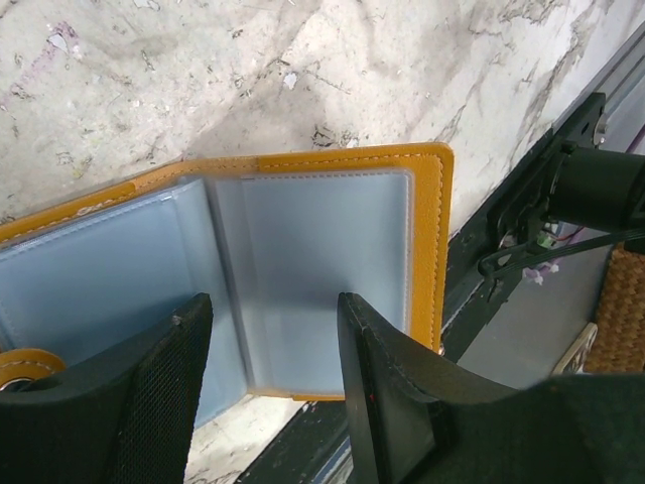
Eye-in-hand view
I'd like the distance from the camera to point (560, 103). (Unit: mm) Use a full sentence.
In camera coordinates, point (560, 103) has a depth of 364mm.

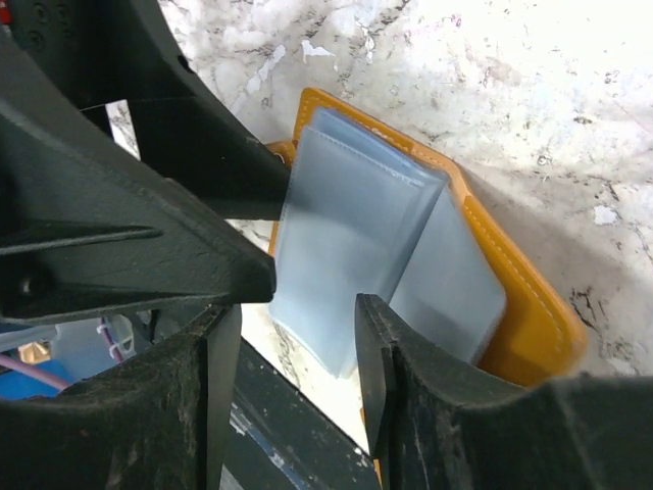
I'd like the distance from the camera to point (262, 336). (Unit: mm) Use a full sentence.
In camera coordinates, point (262, 336) has a depth of 267mm.

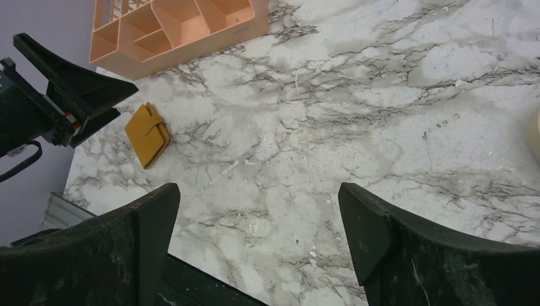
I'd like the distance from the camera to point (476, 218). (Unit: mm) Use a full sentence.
In camera coordinates, point (476, 218) has a depth of 269mm.

